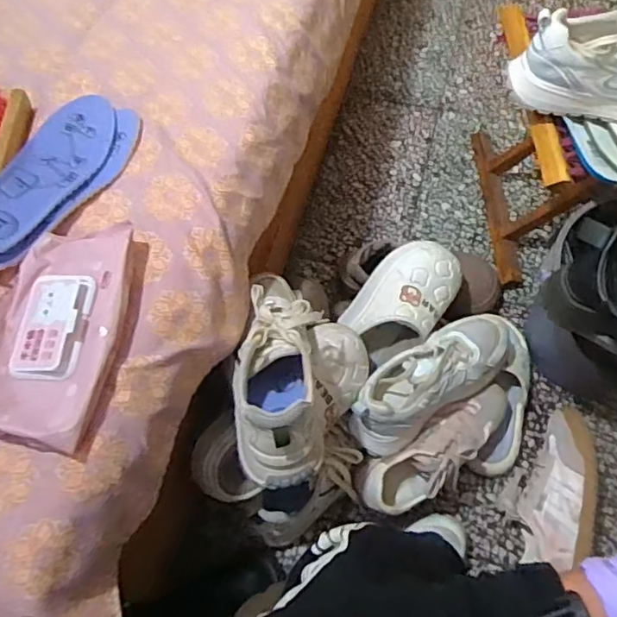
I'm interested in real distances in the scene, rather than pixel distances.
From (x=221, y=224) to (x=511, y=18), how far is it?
53.9cm

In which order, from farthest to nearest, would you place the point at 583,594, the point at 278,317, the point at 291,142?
1. the point at 291,142
2. the point at 278,317
3. the point at 583,594

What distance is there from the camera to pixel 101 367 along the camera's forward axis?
0.537 m

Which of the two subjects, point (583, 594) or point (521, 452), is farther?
point (521, 452)

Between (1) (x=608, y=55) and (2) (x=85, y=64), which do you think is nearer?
(1) (x=608, y=55)

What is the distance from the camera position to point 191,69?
689 millimetres

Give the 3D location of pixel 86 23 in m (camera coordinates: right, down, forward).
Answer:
(-0.292, -0.376, 0.750)

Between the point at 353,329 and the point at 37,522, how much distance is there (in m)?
0.435

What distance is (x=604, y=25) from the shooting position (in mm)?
647

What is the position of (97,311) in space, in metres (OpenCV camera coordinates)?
(-0.196, 0.001, 0.550)

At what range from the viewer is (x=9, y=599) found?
512 mm

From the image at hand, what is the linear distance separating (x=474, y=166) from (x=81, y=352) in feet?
2.630

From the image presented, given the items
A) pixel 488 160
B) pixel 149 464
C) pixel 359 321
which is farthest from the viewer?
pixel 488 160

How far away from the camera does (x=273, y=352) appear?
61.3cm

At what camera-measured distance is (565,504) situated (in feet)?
2.483

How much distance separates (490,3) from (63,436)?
1.262 meters

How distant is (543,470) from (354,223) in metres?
0.521

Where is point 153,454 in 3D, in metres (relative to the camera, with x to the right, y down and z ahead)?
(-0.148, 0.139, 0.573)

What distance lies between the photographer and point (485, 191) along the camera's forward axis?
1.011 m

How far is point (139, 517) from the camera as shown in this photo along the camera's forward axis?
1.901 ft

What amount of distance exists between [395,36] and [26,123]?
840mm

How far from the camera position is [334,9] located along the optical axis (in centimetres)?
78.4

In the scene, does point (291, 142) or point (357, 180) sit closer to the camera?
point (291, 142)
